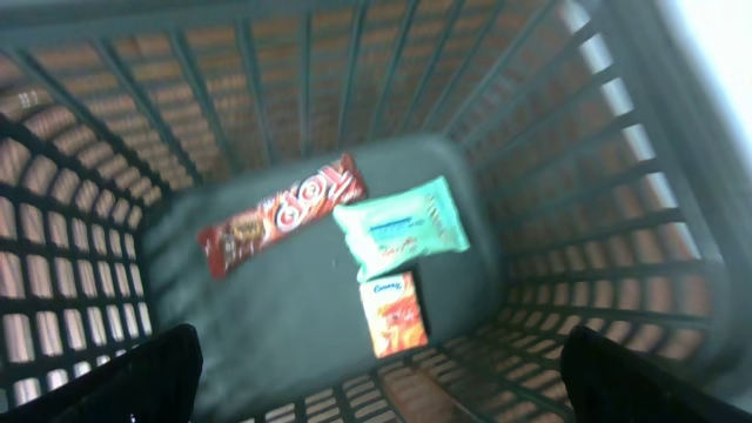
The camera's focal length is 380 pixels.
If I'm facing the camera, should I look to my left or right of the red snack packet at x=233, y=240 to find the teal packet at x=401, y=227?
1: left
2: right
1
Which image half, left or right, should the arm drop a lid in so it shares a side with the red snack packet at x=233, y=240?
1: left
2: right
1
